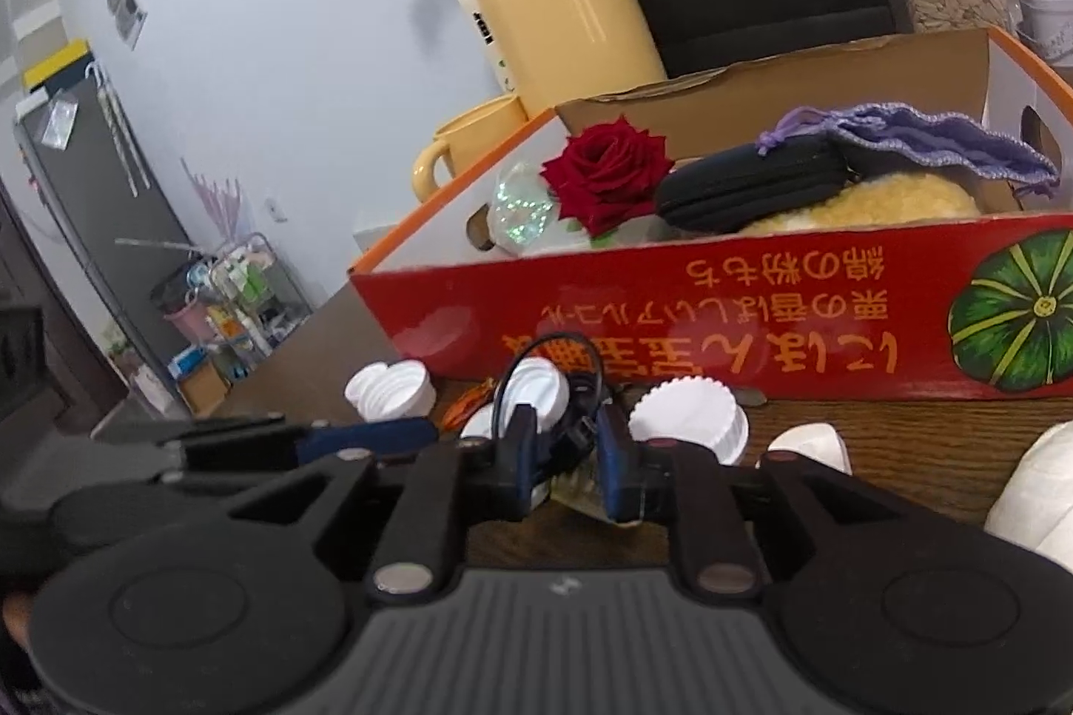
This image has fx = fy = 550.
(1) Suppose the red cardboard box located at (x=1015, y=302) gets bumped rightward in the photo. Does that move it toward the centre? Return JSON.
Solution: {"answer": "no"}
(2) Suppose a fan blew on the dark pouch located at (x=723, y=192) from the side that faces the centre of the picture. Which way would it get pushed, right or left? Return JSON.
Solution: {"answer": "right"}
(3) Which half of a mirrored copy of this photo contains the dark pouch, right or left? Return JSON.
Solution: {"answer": "left"}
